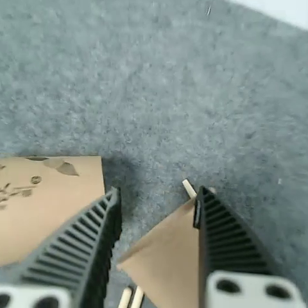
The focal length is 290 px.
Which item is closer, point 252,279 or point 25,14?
point 252,279

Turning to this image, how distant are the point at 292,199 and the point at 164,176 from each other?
0.101 meters

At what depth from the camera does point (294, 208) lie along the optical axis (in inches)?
8.84

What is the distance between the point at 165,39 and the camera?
274mm

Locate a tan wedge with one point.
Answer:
(165, 257)

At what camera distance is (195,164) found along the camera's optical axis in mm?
236

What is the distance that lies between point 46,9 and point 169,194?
22.4 cm

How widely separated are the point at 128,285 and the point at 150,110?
0.140m

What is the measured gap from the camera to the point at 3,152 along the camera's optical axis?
9.68 inches

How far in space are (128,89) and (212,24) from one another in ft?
0.337

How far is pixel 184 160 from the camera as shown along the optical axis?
23.7 cm

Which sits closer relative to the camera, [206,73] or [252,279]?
[252,279]

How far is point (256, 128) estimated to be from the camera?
243 millimetres

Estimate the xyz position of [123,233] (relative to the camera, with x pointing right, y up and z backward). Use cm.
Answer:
(-2.3, -6.1, -22.1)

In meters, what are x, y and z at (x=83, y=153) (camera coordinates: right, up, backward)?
(-0.059, 0.001, -0.242)

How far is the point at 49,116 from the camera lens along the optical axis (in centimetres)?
25.3

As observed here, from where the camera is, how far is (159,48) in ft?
0.889
